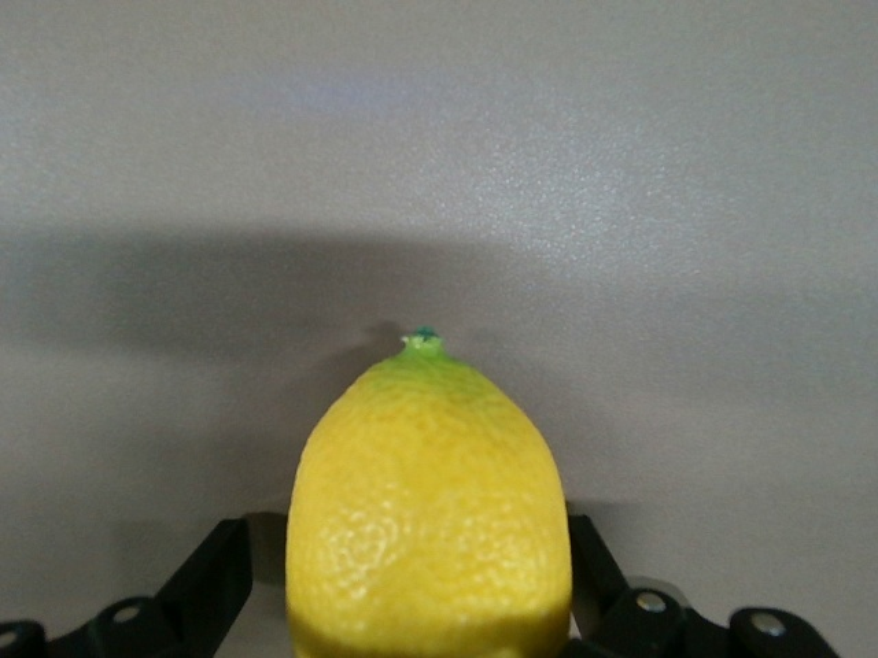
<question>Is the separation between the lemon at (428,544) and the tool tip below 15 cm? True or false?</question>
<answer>true</answer>
